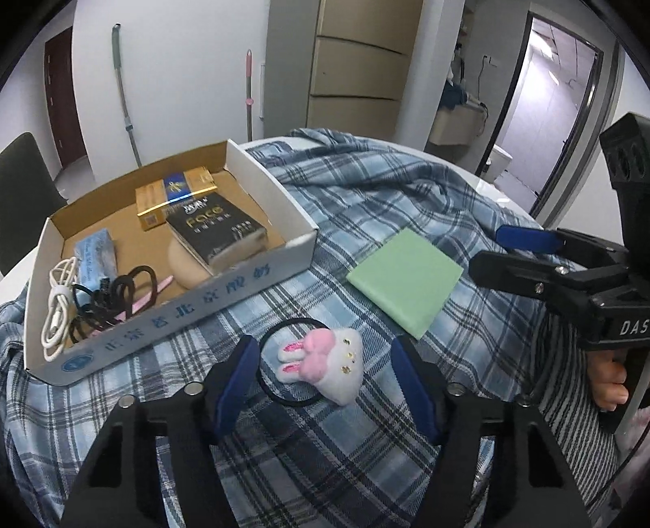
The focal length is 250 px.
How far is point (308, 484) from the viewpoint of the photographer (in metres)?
0.10

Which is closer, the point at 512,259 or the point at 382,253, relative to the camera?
the point at 512,259

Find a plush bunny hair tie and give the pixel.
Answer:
[325,367]

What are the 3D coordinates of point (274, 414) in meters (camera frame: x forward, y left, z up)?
(0.122, 0.028, -0.079)

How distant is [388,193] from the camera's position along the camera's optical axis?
27.5 centimetres

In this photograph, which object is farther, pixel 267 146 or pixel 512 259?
pixel 267 146

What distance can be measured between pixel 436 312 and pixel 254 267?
133 millimetres

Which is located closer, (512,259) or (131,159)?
(512,259)

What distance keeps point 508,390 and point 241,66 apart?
4.658 ft

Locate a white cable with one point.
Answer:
(56,308)

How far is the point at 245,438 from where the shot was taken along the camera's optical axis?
0.11 metres

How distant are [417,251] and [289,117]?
3.358 feet

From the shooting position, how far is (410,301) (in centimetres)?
17.5

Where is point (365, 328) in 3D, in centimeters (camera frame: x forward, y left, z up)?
(16.6, -2.8, -3.7)

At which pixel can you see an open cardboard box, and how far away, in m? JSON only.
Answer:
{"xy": [252, 268], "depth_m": 0.149}

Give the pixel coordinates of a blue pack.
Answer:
(96, 256)

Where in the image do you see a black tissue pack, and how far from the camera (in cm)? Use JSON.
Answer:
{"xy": [217, 232], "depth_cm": 15.0}

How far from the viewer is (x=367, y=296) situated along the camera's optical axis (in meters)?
0.18

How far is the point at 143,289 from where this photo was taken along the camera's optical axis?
15.7cm

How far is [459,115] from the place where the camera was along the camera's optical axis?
1348 millimetres

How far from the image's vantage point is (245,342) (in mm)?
102

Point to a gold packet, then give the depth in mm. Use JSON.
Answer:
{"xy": [174, 195], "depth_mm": 201}
